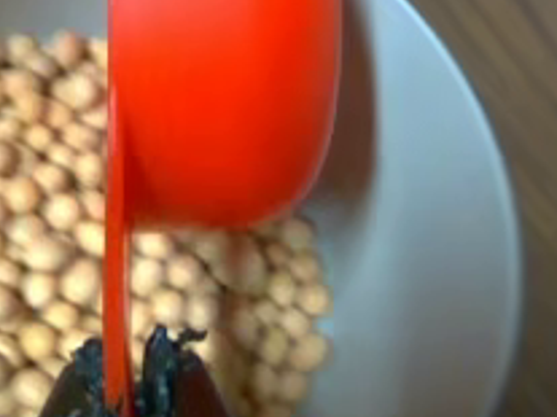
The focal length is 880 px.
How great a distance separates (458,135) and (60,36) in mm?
78

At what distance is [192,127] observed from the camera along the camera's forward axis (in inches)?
4.17

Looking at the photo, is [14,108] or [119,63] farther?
[14,108]

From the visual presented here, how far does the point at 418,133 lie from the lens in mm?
156

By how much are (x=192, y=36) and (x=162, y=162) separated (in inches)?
0.66

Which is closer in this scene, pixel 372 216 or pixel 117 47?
pixel 117 47

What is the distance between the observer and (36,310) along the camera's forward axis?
0.480 ft

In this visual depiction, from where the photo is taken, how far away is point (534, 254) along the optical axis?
258 mm

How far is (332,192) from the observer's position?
0.571ft

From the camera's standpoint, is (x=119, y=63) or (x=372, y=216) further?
(x=372, y=216)

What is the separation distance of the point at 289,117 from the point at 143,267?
0.057 metres

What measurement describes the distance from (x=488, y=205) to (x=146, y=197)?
0.060 meters

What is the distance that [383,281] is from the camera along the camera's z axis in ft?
0.535

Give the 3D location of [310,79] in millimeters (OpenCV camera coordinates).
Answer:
(4, -16, 110)

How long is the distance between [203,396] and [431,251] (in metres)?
0.077

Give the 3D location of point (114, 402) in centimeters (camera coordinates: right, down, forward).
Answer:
(-1.6, 1.9, 8.5)

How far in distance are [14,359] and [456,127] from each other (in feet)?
0.269

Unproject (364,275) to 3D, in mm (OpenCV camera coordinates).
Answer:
(15, 12, 168)

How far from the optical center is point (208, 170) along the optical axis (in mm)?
110

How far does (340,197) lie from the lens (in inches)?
6.81

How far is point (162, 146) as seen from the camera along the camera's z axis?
0.107m
